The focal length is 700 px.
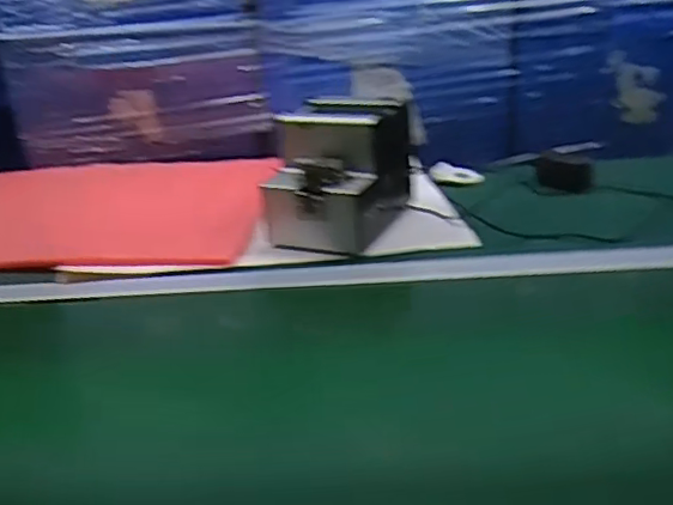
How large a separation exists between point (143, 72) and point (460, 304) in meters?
0.653

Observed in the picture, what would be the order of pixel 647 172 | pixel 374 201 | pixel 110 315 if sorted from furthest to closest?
1. pixel 110 315
2. pixel 647 172
3. pixel 374 201

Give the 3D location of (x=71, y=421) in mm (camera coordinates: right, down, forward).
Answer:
(-427, 273, 1128)

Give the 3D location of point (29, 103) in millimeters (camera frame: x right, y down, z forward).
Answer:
(-493, -239, 1122)

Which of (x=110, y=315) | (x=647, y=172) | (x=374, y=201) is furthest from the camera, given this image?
(x=110, y=315)

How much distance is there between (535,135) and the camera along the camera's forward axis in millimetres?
1204

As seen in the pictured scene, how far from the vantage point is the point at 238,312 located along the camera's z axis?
3.949ft

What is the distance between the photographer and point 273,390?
1214mm

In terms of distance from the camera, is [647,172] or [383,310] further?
[383,310]

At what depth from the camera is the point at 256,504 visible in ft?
3.891

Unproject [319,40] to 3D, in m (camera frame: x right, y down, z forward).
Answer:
(-0.028, -0.342, 1.125)

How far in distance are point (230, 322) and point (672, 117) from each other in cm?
82.7

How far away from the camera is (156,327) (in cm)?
116.6

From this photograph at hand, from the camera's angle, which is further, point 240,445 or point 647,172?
point 240,445

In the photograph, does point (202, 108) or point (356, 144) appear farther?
point (202, 108)

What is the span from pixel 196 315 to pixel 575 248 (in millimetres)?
643

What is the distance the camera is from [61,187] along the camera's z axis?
111.3cm

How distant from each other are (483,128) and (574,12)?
22.9cm

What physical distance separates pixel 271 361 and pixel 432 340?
28.2 centimetres

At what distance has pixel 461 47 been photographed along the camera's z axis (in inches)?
44.57

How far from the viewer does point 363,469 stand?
1.202 m

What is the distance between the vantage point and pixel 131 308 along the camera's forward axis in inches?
45.28

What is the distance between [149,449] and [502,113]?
82.1 centimetres
